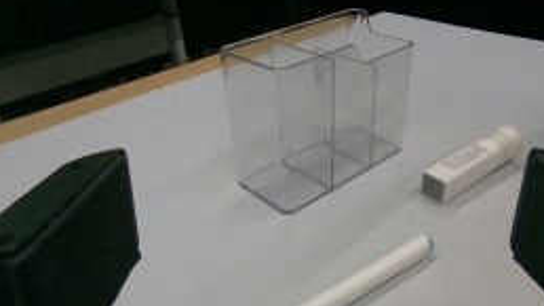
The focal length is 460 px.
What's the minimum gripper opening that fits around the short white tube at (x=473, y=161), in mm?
It's about 26 millimeters across.
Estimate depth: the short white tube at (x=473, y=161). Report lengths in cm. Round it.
32 centimeters from the camera.
